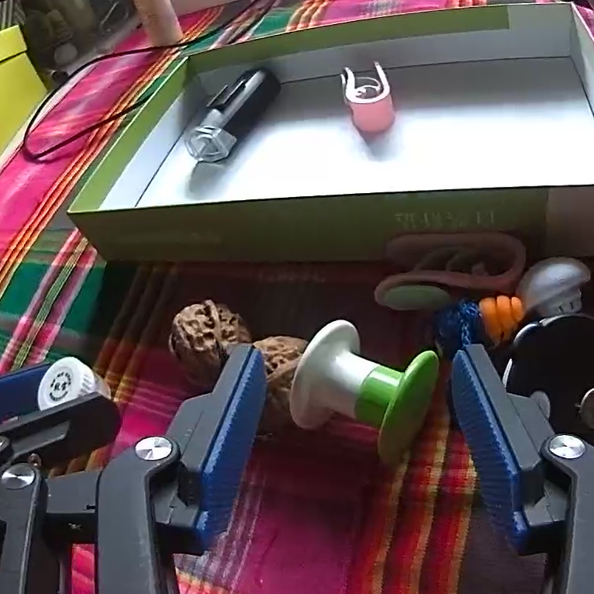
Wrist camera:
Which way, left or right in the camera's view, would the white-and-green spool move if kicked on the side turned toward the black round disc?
Left.
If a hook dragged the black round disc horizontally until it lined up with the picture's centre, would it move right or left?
Left.
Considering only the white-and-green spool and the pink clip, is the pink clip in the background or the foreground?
The background.
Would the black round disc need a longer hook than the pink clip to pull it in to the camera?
No.
